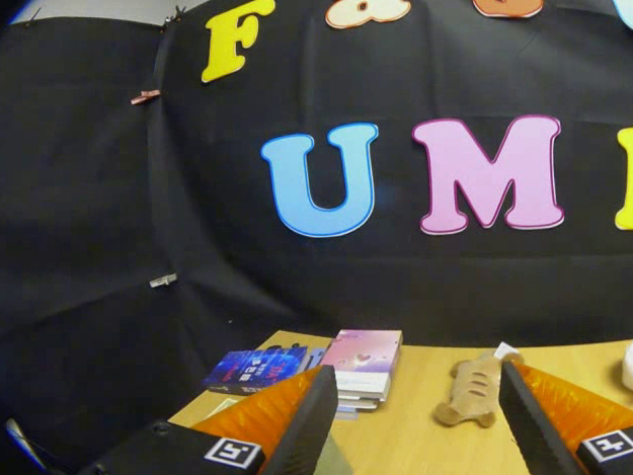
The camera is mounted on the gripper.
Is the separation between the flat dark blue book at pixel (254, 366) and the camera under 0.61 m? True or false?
False
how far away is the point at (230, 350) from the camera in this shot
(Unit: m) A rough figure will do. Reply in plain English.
Estimated at 1.19 m.
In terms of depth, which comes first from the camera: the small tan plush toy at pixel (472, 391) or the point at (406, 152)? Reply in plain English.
The small tan plush toy at pixel (472, 391) is closer to the camera.
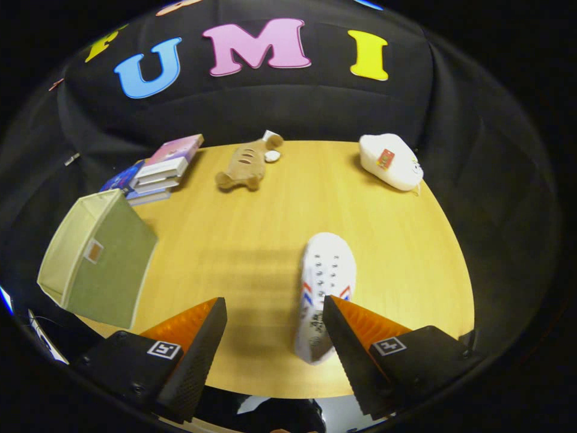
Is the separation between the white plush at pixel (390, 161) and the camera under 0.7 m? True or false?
True
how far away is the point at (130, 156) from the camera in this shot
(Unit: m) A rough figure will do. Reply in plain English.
Estimated at 0.75 m.
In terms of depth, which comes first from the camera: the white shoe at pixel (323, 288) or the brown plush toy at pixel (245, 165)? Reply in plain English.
The white shoe is closer to the camera.
